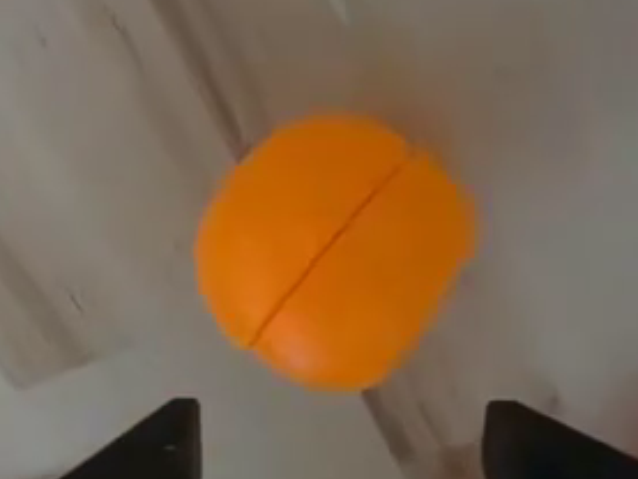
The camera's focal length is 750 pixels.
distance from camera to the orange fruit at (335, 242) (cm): 13.2
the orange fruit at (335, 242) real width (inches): 1.9
